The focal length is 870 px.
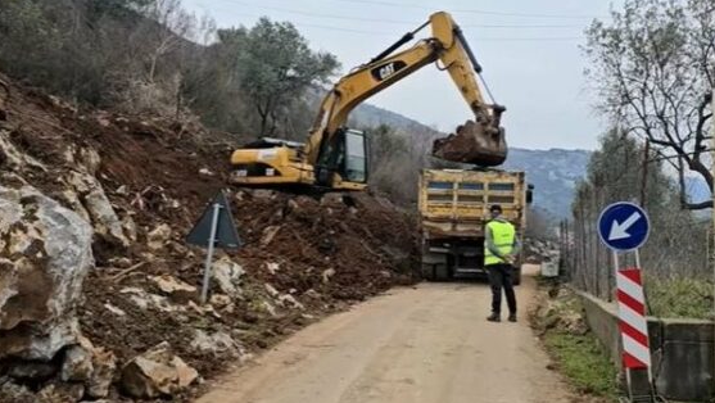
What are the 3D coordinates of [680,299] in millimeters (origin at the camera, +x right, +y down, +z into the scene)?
(3736, 1134, 10079)

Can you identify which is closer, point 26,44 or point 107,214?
point 107,214

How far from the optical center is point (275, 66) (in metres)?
41.6

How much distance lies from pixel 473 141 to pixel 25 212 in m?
12.2

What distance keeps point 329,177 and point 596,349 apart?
10887 millimetres

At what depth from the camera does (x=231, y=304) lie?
1168 cm

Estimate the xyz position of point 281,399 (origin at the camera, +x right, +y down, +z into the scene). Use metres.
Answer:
(-0.68, 1.78, 7.79)

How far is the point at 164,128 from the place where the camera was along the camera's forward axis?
876 inches

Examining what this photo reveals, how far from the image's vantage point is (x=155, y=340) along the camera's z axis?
8870mm

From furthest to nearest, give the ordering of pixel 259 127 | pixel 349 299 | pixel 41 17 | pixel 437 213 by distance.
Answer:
pixel 259 127 > pixel 41 17 > pixel 437 213 > pixel 349 299

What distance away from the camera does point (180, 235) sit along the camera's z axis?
14448 millimetres

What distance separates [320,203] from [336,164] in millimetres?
1146

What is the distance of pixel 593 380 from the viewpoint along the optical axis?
8.83 m

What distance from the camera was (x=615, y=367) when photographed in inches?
359

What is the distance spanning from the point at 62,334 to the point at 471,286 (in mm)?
12686

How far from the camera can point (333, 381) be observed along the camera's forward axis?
336 inches

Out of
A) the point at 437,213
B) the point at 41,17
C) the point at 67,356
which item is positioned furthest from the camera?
the point at 41,17

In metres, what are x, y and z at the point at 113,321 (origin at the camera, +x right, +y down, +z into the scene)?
(-2.46, 1.21, 8.75)

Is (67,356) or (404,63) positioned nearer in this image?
(67,356)

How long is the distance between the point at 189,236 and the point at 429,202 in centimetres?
872

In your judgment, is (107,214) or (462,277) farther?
(462,277)

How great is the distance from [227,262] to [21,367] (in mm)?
6470

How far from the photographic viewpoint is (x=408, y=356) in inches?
392
